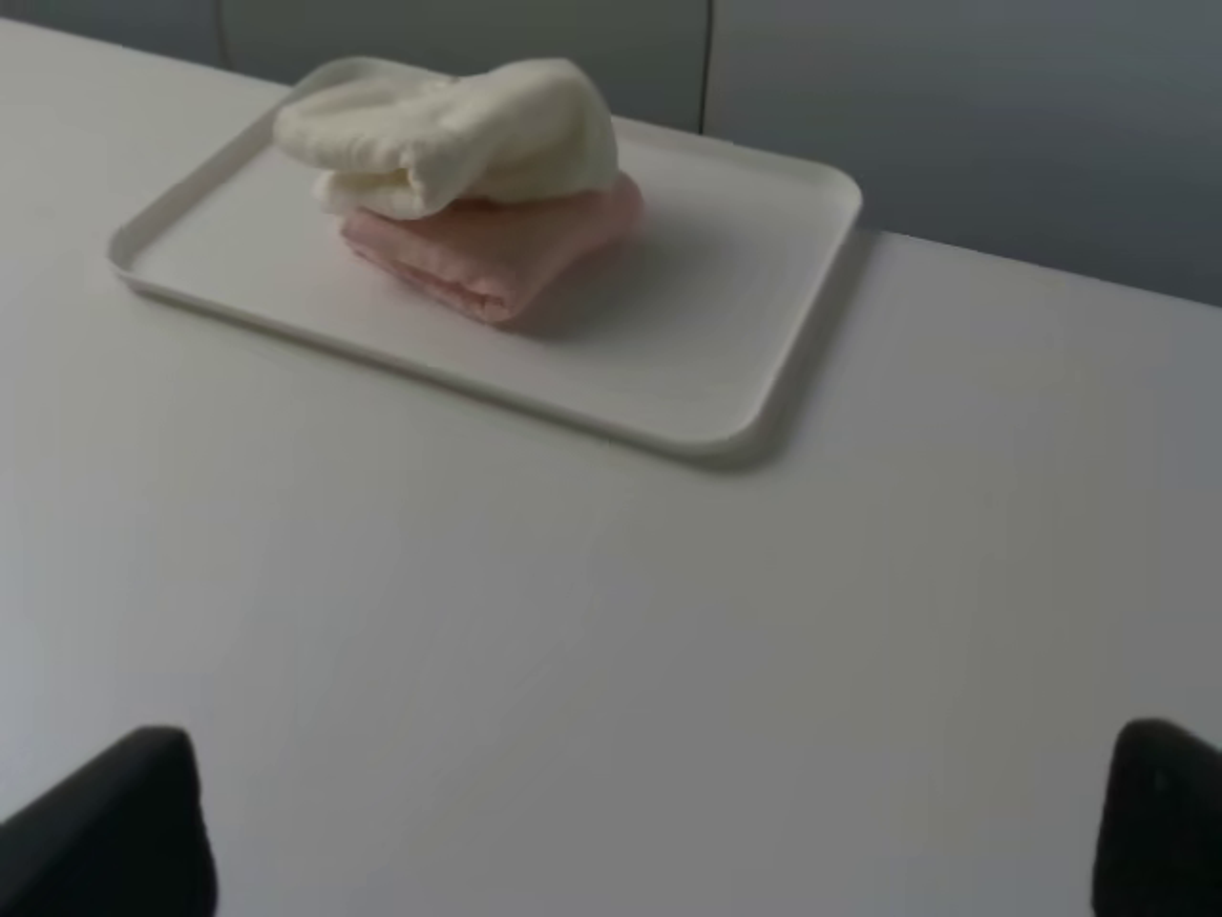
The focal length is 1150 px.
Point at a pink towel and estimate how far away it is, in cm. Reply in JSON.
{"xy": [482, 256], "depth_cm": 57.8}
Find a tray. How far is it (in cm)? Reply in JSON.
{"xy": [663, 342], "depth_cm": 59.5}
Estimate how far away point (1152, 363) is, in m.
0.589
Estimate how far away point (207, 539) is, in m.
0.501
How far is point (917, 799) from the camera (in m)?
0.426
